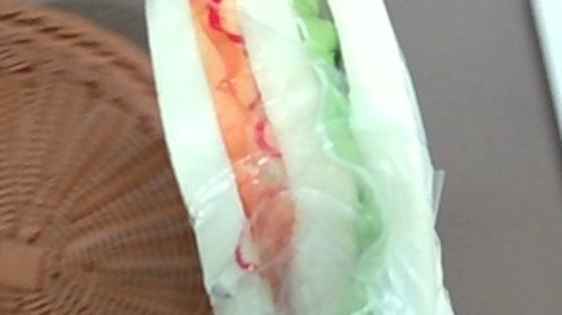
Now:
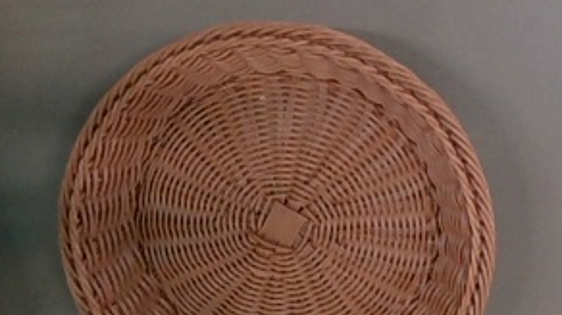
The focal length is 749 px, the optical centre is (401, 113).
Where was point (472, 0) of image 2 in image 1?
out of view
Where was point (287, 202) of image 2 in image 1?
[14, 234]
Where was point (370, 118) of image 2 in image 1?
[84, 103]
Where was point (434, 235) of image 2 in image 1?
hidden
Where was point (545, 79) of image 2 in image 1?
out of view
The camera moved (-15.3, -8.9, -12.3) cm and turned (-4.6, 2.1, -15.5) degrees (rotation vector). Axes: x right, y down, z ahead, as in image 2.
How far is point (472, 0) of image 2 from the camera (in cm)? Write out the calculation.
Same point in image 1: out of view, so can't triangulate
Depth: about 51.5 cm
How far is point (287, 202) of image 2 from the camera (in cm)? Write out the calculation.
Same point in image 1: (14, 234)
Lens distortion: small
Corrected for the turn = (14, 234) rotated by (4.6, -2.1, 15.5) degrees = (-30, 63)
Shift in x = -30 - 287 = -317 px
Pixels from centre = -30 - 401 = -431 px
Depth = (focal length * move right - pixels from centre * move ahead) / shift = (749 * (-15.3) - (-431) * (-12.3)) / (-317) = (-11459.7 - 5301.3) / (-317) = -16761 / (-317) = 52.9 cm
